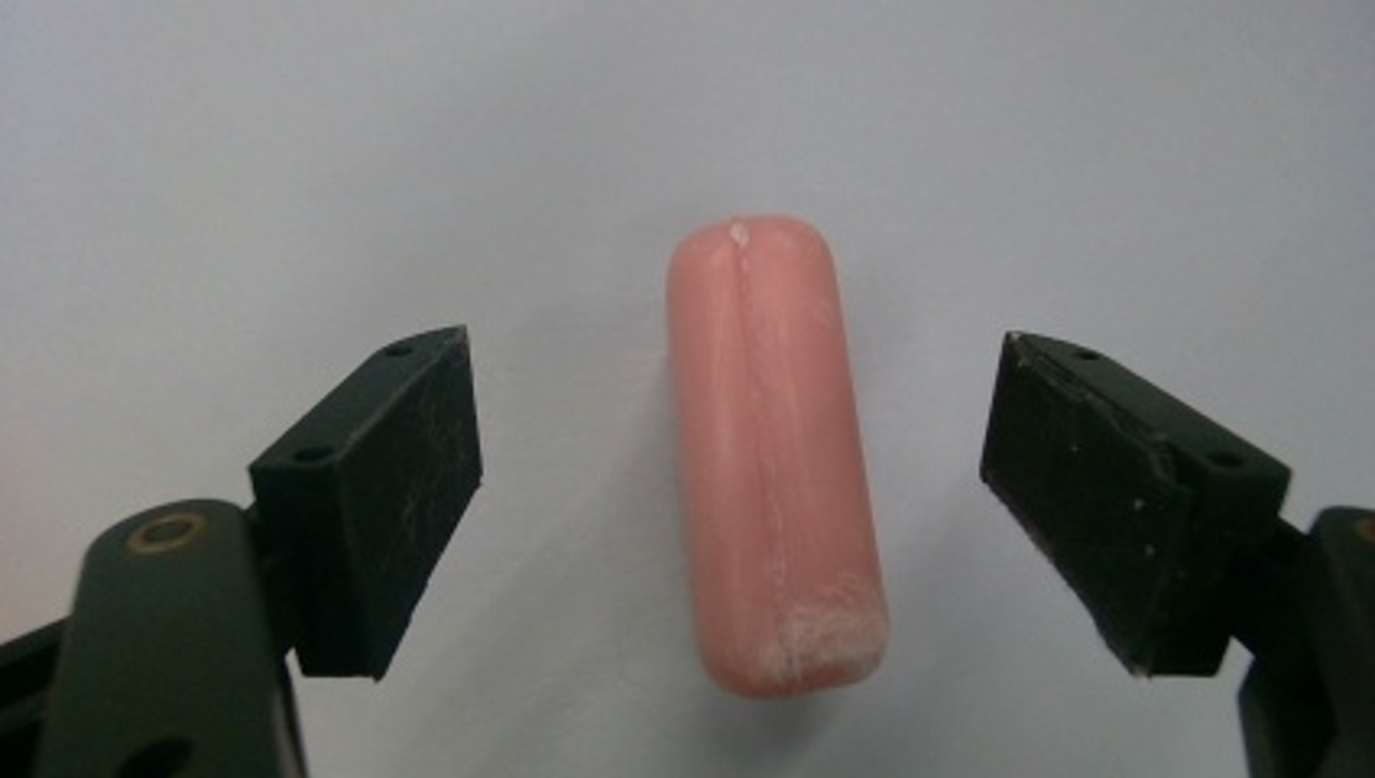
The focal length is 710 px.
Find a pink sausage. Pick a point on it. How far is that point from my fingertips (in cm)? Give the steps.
Where the fingertips would meet: pixel (718, 358), depth ≈ 10.8 cm
Pink sausage: pixel (773, 465), depth ≈ 10.8 cm
Ahead = object depth - fingertip depth = 10.8 - 10.8 = 0.0 cm
Right of the fingertips ≈ 0.8 cm
Down from the fingertips ≈ 1.6 cm
Distance = sqrt(ahead^2 + right^2 + down^2) = sqrt(0.0^2 + 0.8^2 + 1.6^2) = 1.8 cm
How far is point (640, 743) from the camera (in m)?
0.147
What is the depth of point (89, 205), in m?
0.178
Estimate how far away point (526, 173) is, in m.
0.180
